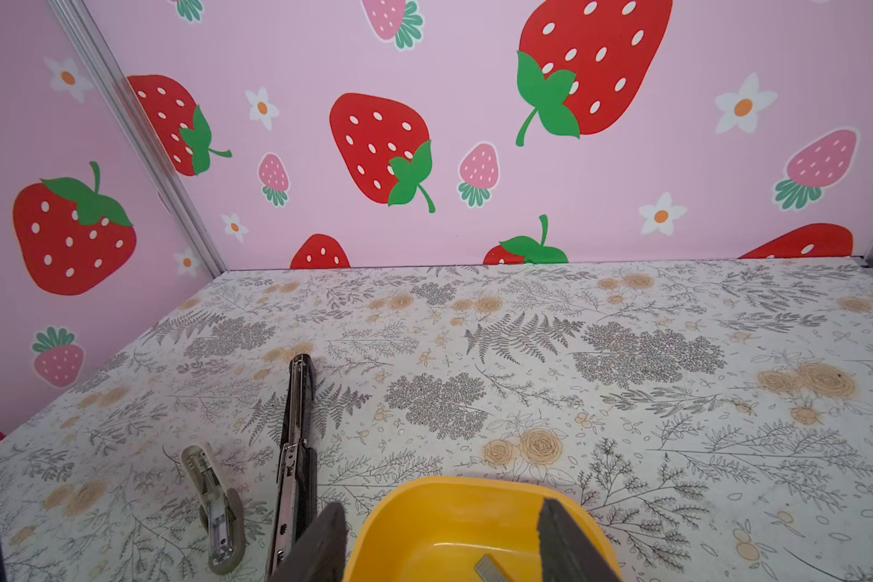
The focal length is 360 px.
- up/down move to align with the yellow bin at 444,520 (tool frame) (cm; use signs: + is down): 17.4
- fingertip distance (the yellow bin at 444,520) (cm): 21.3
